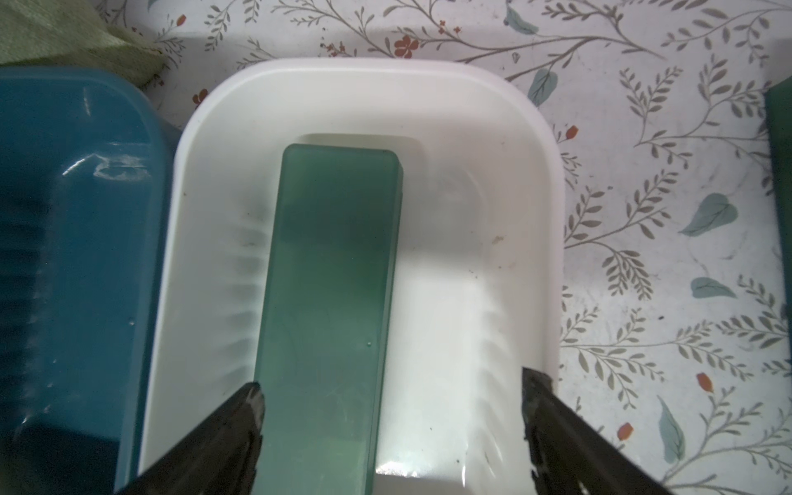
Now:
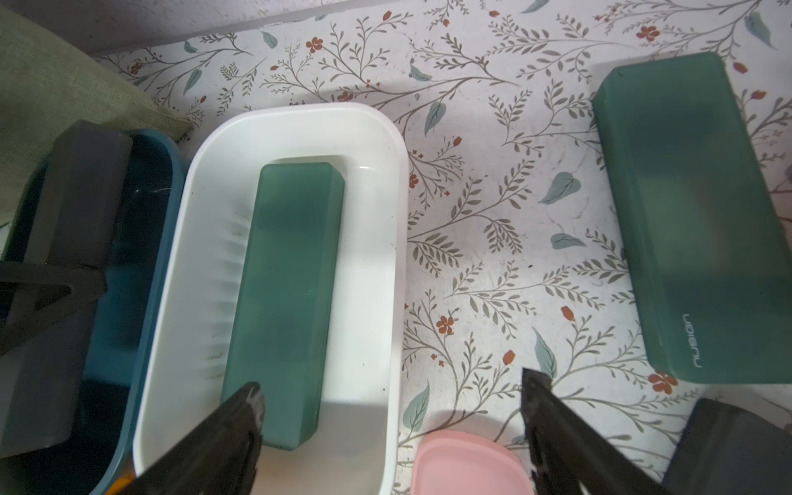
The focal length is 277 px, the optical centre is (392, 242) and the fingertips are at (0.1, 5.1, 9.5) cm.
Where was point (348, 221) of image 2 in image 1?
[409, 232]
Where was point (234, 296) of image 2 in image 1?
[252, 331]
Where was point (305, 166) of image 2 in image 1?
[357, 154]
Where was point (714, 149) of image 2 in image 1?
out of view
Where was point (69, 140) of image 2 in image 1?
out of view
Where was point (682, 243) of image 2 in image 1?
out of view
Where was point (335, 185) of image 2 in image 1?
[399, 184]
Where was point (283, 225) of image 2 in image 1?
[319, 237]
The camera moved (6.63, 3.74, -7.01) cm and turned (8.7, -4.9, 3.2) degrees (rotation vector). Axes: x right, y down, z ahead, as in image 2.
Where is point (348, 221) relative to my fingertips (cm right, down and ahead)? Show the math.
In image 1: (409, 232)
Lens distortion: small
With the camera's turn undone = (409, 232) rotated by (-8.7, 4.9, -3.2) degrees = (434, 273)
Disparity in x = 434 − 348 = 86 px
Pixels from centre = 434 − 392 = 42 px
Depth = (focal length × move right − pixels from centre × move ahead) ÷ disparity = (277 × 6.63 − 42 × (-7.01)) ÷ 86 = (1836.51 − (-294.42)) ÷ 86 = 2130.93 ÷ 86 = 24.8 cm
Right of the camera = (x − centre x) × depth ÷ focal length = (348 − 392) × 24.8 ÷ 277 = -3.9 cm
Down from the camera = (y − centre y) × depth ÷ focal length = (221 − 242) × 24.8 ÷ 277 = -1.9 cm
Offset = (right, down, depth) − fingertips = (-3.9, -1.9, 24.8) − (0.1, 5.1, 9.5) = (-4.0, -7.0, 15.3) cm
Between the fingers? no
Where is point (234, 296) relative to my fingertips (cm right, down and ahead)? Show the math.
In image 1: (252, 331)
Lens distortion: small
With the camera's turn undone = (252, 331) rotated by (-8.7, 4.9, -3.2) degrees = (279, 383)
Disparity in y = 383 − 296 = 87 px
Pixels from centre = 383 − 242 = 141 px
Depth = (focal length × move down − pixels from centre × move ahead) ÷ disparity = (277 × 3.74 − 141 × (-7.01)) ÷ 87 = (1035.98 − (-988.41)) ÷ 87 = 2024.39 ÷ 87 = 23.3 cm
Right of the camera ≈ -13.3 cm
Down from the camera ≈ 4.3 cm
Offset = (right, down, depth) − fingertips = (-13.3, 4.3, 23.3) − (0.1, 5.1, 9.5) = (-13.4, -0.8, 13.8) cm
Between the fingers? no
